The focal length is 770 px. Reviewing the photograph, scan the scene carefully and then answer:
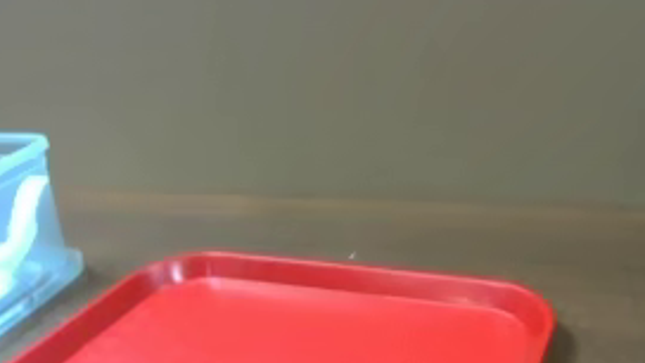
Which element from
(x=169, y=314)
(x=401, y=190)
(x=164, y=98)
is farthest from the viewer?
(x=164, y=98)

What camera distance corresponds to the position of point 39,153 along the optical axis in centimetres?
57.7

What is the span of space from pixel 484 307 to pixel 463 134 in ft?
0.620

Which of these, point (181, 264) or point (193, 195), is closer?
point (181, 264)

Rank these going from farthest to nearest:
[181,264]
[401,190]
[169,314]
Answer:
1. [401,190]
2. [181,264]
3. [169,314]

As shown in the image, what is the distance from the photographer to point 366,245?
0.594m

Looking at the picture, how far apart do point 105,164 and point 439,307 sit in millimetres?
412

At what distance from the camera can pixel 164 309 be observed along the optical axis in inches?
21.32

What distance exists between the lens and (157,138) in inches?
29.15

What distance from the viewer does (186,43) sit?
0.689 metres

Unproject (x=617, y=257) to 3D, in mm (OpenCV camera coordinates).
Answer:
(209, 53, 517)

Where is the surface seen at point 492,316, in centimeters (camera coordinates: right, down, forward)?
(10.6, 8.4, 46.5)

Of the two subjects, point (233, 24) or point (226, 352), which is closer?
point (226, 352)

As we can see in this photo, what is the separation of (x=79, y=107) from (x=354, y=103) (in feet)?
0.886

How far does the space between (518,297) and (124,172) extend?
1.445ft

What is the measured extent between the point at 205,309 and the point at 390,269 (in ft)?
0.416

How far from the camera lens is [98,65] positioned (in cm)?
73.2

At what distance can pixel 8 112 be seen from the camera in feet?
2.606

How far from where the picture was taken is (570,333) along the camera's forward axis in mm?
440

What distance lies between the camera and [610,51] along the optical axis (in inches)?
21.71

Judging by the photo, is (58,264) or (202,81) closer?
(58,264)

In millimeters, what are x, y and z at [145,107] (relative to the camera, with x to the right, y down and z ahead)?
(-153, -64, 732)

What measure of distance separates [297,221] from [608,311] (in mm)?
285
